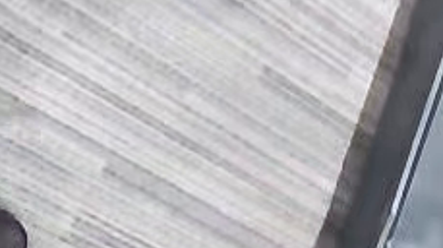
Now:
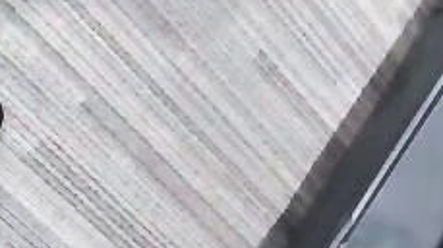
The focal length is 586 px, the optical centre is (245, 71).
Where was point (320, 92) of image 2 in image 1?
[332, 89]
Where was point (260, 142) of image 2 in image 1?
[286, 156]
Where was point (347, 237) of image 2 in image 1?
[392, 232]
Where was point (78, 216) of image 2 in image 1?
out of view
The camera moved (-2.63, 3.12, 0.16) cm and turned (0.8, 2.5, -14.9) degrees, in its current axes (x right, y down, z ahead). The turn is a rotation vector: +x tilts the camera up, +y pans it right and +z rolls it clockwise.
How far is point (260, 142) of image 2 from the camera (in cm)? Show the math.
Match in image 1: (286, 156)
Lens distortion: small
Without the rotation = (286, 156) rotated by (-0.8, -2.5, 14.9) degrees = (236, 169)
Disparity in y = 169 - 142 = 27 px
Pixels from centre = 169 - 71 = 98 px
Depth = (focal length · move down - pixels from centre · move ahead) / disparity = (586 · 3.12 - 98 · 0.16) / 27 = (1828.32 - 15.68) / 27 = 1812.64 / 27 = 67.1 cm
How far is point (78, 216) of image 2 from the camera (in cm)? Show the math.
Match in image 1: out of view, so can't triangulate
Depth ≈ 56.4 cm
